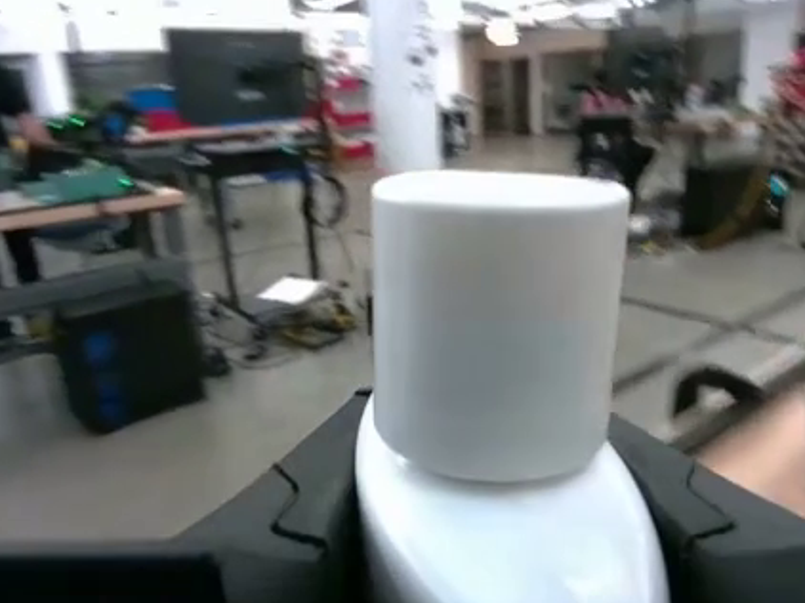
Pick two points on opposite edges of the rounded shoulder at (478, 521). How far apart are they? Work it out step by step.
Physical size ≈ 3.3 cm
Endpoints: (363, 521), (651, 521)
Size in pixels = 651 − 363 = 288 px
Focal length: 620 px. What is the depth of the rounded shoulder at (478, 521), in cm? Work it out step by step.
Depth = focal length × physical size / size in pixels = 620 × 3.3 / 288 = 7.1 cm
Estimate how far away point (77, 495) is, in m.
1.987
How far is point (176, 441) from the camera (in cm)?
227.3
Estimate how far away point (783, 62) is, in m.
4.662
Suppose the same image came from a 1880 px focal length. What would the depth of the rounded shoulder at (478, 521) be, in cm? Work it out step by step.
Depth = focal length × physical size / size in pixels = 1880 × 3.3 / 288 = 21.5 cm
